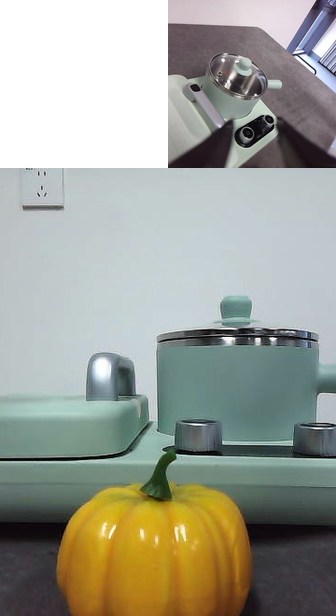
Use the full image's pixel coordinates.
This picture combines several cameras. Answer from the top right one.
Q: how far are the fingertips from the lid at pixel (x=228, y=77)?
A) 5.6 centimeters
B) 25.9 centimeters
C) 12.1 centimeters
B)

